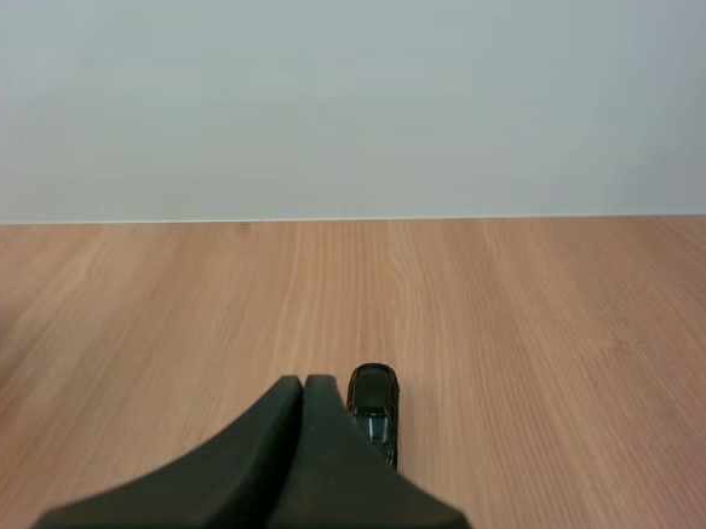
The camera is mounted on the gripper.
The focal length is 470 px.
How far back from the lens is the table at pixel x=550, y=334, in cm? 30.5 cm
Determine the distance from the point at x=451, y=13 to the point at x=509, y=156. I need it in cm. 12.3 cm
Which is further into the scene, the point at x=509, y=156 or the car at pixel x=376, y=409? the point at x=509, y=156
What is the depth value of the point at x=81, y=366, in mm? 295 mm
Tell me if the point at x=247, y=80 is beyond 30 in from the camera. nope
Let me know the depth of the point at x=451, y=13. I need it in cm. 33.0 cm
